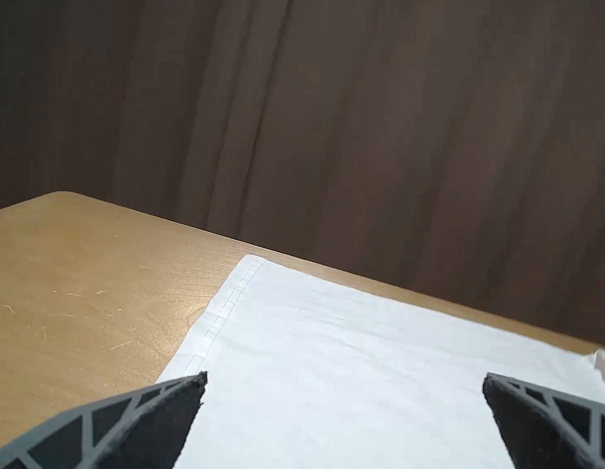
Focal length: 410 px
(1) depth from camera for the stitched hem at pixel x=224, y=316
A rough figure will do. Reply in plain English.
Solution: Around 33 centimeters.
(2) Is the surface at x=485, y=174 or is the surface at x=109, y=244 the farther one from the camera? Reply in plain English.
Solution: The surface at x=485, y=174, it's more distant.
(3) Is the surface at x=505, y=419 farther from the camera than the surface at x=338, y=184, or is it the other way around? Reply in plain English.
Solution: The surface at x=338, y=184 is deeper.
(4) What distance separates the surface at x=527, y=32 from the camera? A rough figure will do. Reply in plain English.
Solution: I'd say 81 centimeters.
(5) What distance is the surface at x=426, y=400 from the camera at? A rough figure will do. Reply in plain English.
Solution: About 27 centimeters from the camera.
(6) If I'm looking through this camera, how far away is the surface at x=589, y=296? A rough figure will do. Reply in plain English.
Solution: That's 93 centimeters.
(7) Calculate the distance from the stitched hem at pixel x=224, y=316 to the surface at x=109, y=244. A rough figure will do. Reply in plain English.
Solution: 17 centimeters or so.
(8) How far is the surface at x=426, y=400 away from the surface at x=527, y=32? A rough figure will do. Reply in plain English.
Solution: The distance is about 87 centimeters.
